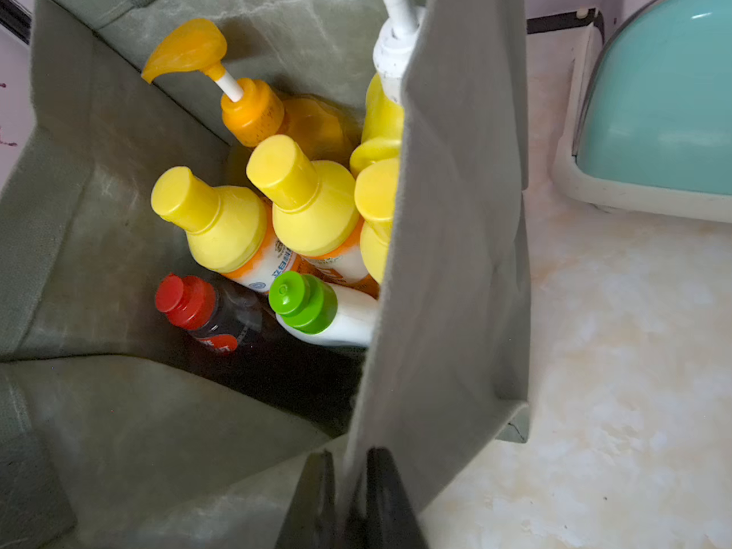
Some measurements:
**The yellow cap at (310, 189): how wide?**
Measured across, the yellow cap at (310, 189) comes to 4.6 centimeters.

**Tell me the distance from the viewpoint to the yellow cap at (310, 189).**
The yellow cap at (310, 189) is at a depth of 20.1 centimeters.

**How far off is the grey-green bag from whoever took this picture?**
Along the camera's viewing axis, the grey-green bag is 17.9 centimeters out.

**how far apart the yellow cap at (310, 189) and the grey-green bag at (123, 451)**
A string stretched from the yellow cap at (310, 189) to the grey-green bag at (123, 451) would measure 14.6 centimeters.

